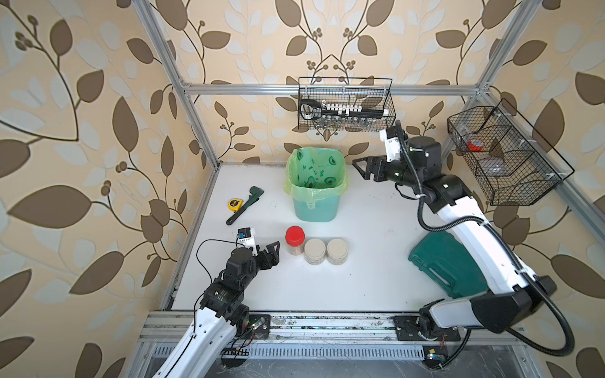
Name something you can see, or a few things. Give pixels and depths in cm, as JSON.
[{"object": "black socket set rail", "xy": [309, 109], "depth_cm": 86.3}, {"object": "red object in basket", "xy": [472, 147], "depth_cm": 82.4}, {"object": "yellow tape measure", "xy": [234, 204], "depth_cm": 104.1}]
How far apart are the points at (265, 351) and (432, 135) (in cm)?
111.2
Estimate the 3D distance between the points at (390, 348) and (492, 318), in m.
0.391
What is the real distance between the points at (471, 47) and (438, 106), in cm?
23.4
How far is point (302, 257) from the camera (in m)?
0.909
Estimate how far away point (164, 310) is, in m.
0.837
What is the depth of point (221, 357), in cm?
70.8
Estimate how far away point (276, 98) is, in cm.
97.7
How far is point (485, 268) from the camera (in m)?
0.436
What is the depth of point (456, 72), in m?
0.892
